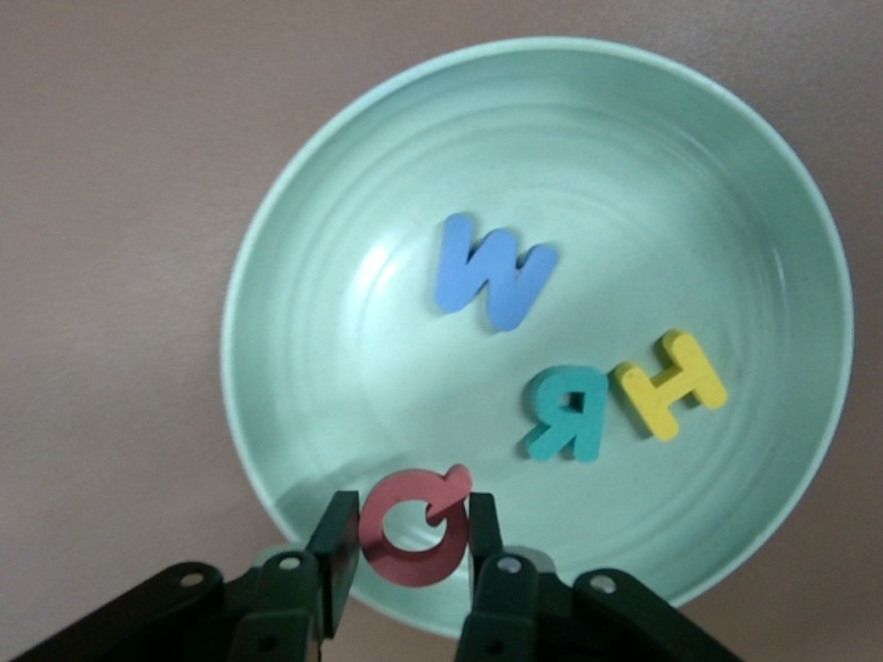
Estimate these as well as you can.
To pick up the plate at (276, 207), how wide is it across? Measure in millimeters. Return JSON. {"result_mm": 193}
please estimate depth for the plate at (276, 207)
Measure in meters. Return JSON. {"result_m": 0.158}
